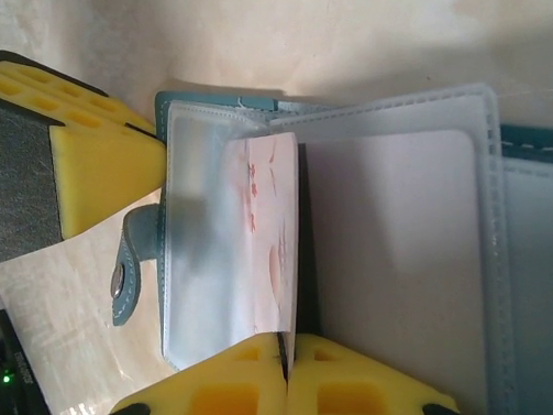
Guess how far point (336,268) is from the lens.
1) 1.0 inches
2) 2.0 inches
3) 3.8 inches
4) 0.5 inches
3) 3.8 inches
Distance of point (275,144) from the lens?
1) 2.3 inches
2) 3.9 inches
2) 3.9 inches
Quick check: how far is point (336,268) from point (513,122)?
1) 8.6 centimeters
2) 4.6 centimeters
2) 4.6 centimeters
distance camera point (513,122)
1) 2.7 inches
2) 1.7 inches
1) 2.7 inches
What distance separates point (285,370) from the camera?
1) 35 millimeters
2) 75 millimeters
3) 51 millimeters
2) 75 millimeters
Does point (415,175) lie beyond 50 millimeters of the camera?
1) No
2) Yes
2) Yes
